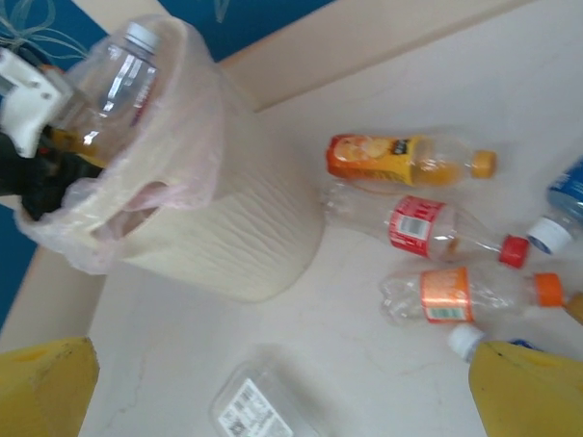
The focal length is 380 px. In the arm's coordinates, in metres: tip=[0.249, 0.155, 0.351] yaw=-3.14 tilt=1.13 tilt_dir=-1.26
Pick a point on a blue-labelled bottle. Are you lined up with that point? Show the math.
Blue-labelled bottle: at (559, 227)
Going straight down, the gripper lands at: (489, 436)
Gap right in the picture: about 0.105 m
Gap up in the picture: about 0.157 m
Picture right, in the arm's axes = (cos(yaw), sin(yaw)) = (cos(-3.14), sin(-3.14)) = (-1.000, -0.002)
Picture up, in the arm's axes = (-sin(yaw), cos(yaw)) = (0.002, -1.000)
Move = gap right * picture right + gap up * picture up = 0.105 * (-1.000, -0.002) + 0.157 * (0.002, -1.000) = (-0.105, -0.157) m
Target = tip + move = (0.249, 0.155) + (-0.105, -0.157) = (0.144, -0.002) m
Length of the move = sqrt((-0.105)^2 + (-0.157)^2) = 0.189 m
Lined up (within 0.02 m)? 0.189 >= 0.02, so no
